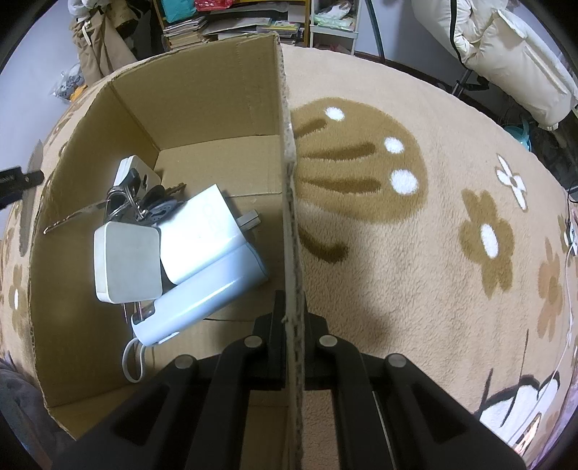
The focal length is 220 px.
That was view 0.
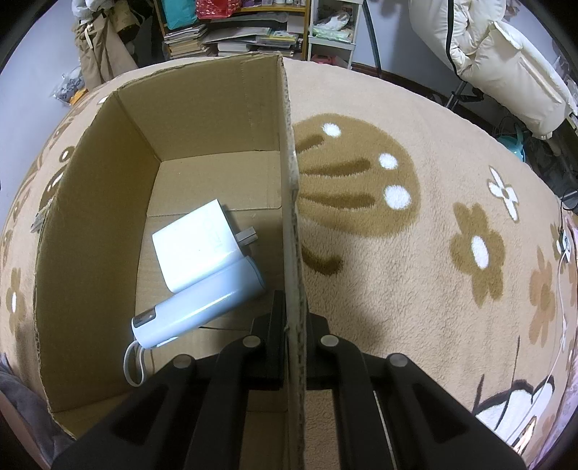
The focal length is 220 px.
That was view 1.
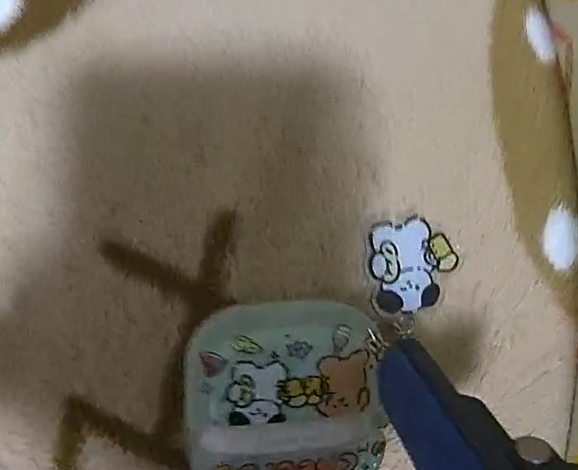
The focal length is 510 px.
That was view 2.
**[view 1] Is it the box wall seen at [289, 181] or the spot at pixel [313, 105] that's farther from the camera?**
the spot at pixel [313, 105]

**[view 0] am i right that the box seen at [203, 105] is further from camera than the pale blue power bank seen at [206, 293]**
yes

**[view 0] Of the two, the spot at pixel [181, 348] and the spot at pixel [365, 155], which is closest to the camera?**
the spot at pixel [181, 348]

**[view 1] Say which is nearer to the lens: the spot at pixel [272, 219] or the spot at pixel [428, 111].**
the spot at pixel [272, 219]

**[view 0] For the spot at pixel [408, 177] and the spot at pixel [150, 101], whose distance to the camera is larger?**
the spot at pixel [408, 177]

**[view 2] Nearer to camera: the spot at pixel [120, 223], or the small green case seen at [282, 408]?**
the small green case seen at [282, 408]

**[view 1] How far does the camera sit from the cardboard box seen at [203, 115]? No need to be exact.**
roughly 16cm

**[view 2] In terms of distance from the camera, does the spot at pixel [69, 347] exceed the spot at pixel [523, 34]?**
no

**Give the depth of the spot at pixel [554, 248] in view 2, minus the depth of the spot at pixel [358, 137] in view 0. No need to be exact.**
-4cm

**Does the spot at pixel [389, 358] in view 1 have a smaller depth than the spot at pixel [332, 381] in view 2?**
yes

